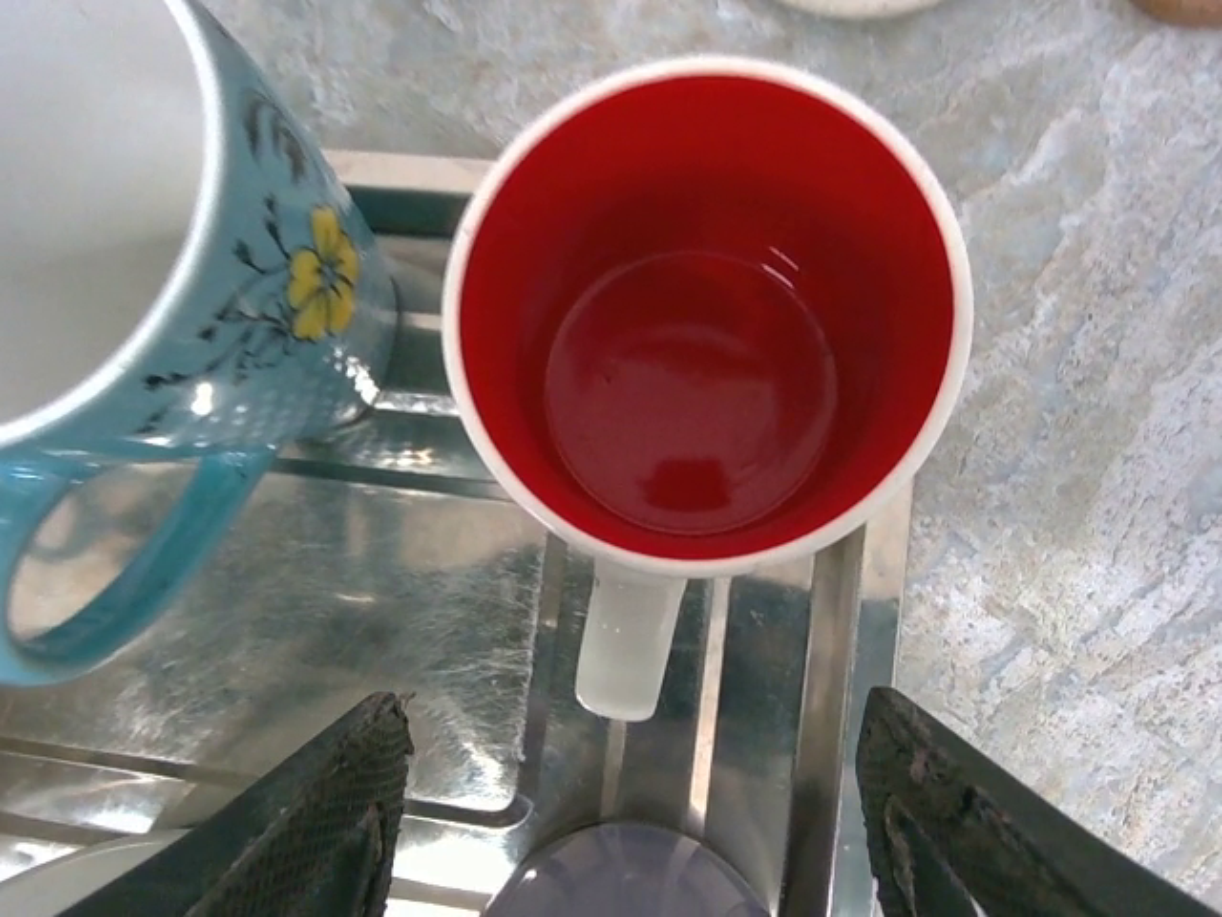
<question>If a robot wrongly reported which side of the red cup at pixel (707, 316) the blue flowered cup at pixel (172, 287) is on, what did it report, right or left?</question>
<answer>Right</answer>
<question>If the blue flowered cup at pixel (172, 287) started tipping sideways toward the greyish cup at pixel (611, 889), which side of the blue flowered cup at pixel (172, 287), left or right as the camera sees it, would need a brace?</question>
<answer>Right</answer>
